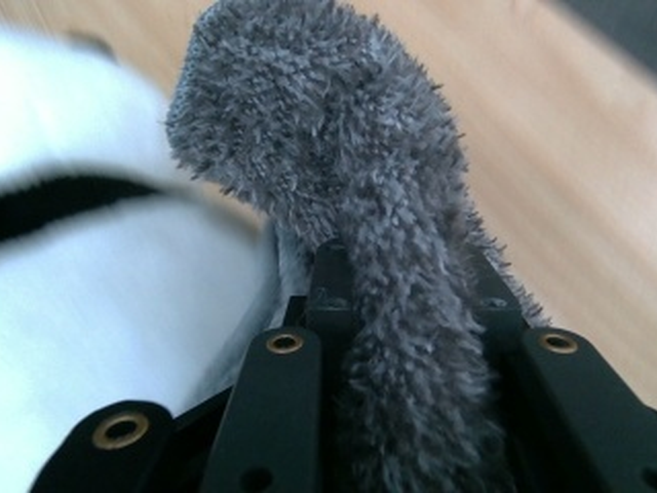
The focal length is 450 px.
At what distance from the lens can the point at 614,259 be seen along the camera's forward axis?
0.214 m

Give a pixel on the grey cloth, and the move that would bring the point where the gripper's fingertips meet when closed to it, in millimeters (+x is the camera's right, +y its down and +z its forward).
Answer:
(356, 206), offset (-11, -14, -23)

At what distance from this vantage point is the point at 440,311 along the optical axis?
0.247 ft

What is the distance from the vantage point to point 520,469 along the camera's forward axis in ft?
0.219

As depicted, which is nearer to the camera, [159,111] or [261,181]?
[261,181]

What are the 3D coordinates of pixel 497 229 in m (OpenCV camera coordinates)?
(0.088, -0.009, 0.226)

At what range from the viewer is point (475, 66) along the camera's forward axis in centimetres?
26.1

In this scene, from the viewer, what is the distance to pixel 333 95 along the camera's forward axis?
0.097 metres

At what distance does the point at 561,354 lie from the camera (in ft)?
0.220

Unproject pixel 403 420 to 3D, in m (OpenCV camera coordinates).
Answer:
(0.012, 0.027, 0.070)

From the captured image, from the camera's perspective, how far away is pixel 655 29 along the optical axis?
101.0cm

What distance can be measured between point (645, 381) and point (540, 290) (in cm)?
6.0

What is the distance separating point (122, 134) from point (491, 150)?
213 mm

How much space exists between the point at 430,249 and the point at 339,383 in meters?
0.029

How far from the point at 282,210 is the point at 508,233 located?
15.7 cm

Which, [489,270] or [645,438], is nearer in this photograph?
[645,438]

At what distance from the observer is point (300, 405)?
0.059m
